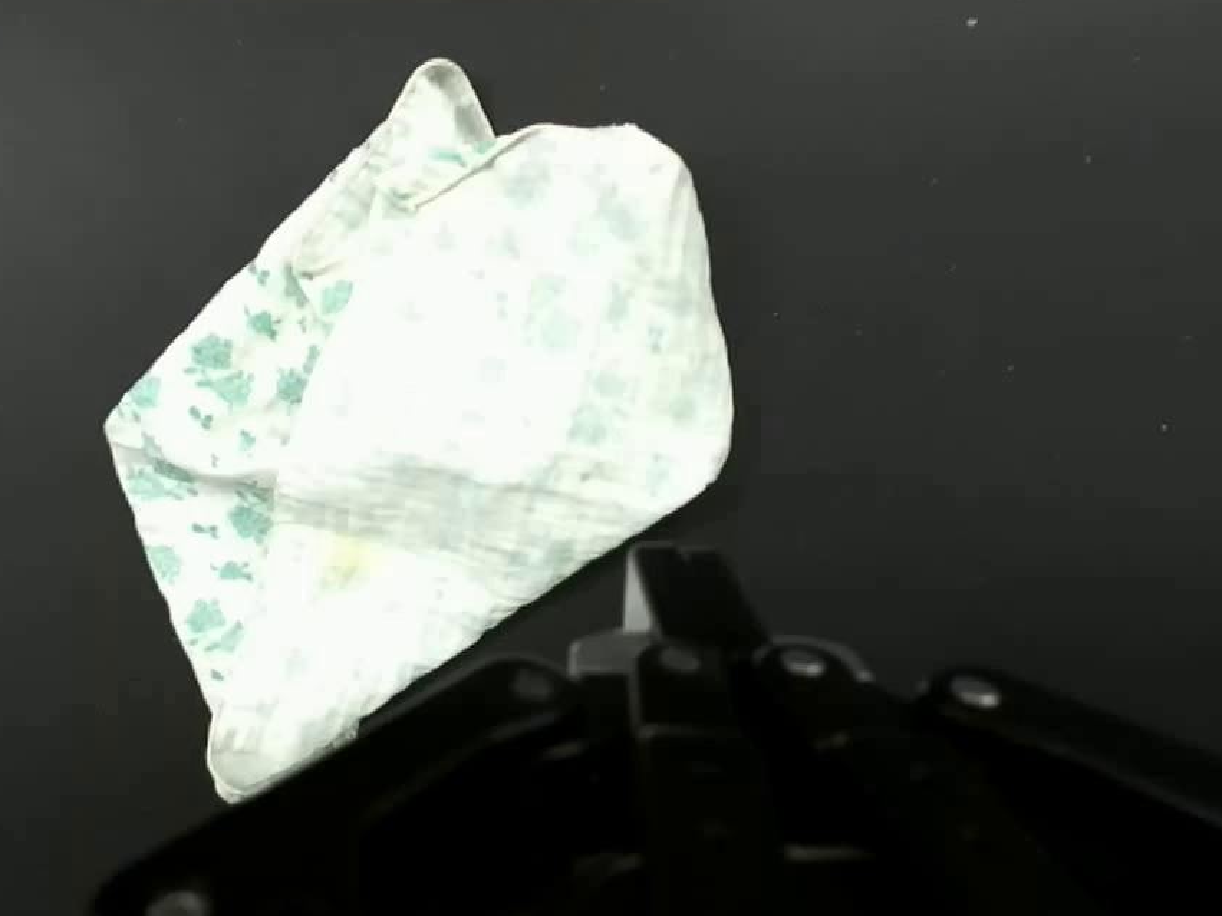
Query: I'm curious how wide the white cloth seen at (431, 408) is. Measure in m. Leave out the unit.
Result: 0.155
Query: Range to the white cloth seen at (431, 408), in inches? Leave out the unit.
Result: 13.6
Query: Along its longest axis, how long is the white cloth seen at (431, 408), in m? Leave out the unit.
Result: 0.228
